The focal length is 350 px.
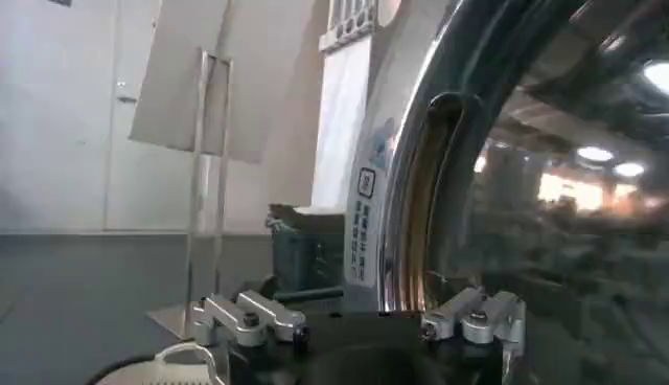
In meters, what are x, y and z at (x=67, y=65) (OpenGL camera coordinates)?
(-1.843, 0.908, -2.325)

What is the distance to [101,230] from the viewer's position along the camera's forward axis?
2.48 metres

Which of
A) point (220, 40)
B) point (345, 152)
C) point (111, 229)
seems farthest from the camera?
point (111, 229)

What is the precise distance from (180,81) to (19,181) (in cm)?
187.1

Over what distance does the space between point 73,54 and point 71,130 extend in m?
0.51

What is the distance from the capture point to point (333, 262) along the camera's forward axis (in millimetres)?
1537

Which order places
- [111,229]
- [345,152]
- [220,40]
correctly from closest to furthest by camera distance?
[220,40] → [345,152] → [111,229]

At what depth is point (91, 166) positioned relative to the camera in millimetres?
2441

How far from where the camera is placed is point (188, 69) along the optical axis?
4.019ft

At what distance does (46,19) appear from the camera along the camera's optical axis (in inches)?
88.68

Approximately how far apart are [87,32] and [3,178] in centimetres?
110.7

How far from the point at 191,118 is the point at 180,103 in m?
0.07

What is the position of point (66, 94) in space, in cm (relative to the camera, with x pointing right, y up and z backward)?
(-185.8, 71.2, -233.5)

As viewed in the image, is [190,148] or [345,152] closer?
[190,148]

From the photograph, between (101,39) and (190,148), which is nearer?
(190,148)

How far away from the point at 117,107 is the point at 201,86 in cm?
168.2

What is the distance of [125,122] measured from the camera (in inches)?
99.47

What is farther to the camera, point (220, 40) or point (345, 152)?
point (345, 152)

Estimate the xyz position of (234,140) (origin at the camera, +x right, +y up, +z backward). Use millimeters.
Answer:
(-423, 238, -1404)

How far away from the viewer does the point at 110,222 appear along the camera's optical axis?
2.51 metres

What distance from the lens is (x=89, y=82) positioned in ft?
7.87

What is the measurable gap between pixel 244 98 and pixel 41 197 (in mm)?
1908

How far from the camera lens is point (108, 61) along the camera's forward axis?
244.2 centimetres
